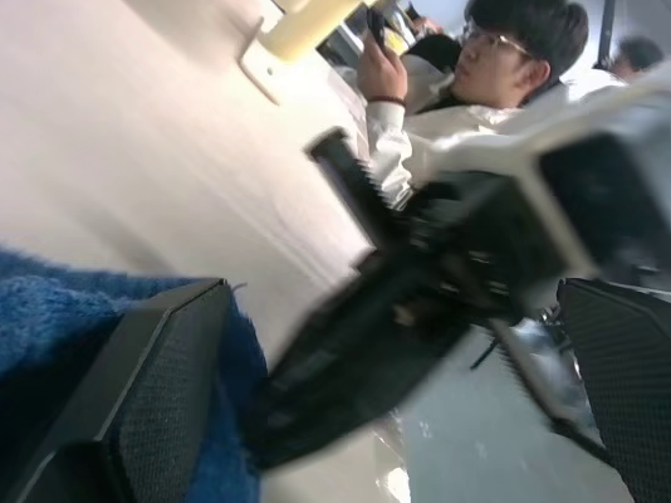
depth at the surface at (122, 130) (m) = 0.20
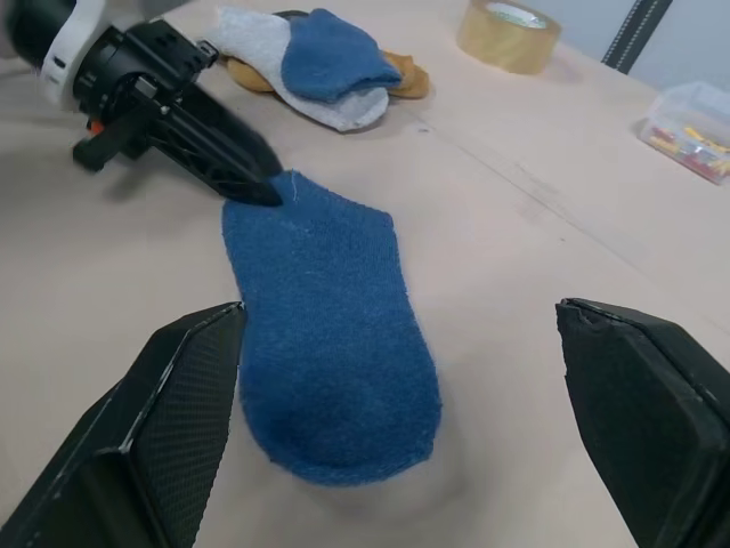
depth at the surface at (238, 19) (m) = 0.37
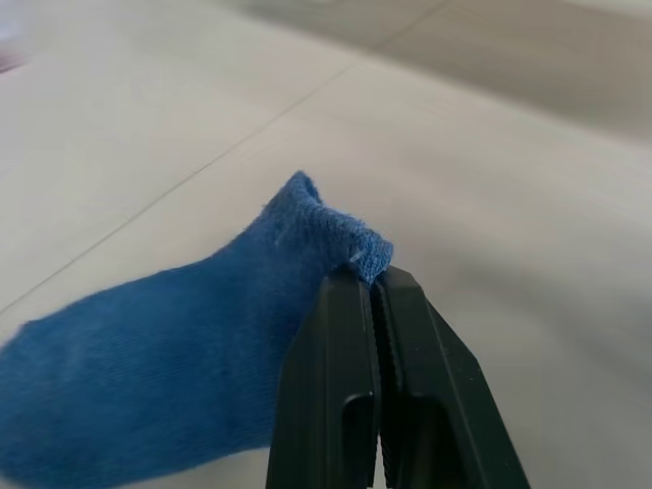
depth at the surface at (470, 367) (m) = 0.06
